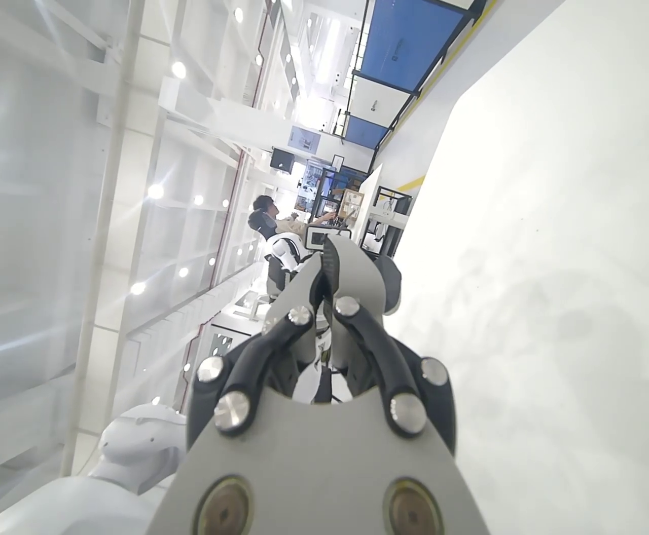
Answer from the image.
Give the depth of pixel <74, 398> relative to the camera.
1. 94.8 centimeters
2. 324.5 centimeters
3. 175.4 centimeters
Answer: 2
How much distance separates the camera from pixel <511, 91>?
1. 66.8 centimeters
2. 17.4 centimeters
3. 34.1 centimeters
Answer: 3
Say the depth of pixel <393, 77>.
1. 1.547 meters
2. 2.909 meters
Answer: 2
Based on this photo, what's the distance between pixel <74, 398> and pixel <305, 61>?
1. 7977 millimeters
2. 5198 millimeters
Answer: 1
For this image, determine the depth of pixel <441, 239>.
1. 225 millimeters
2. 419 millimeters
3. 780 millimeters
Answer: 2
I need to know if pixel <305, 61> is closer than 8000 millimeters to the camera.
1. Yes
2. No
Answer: 1
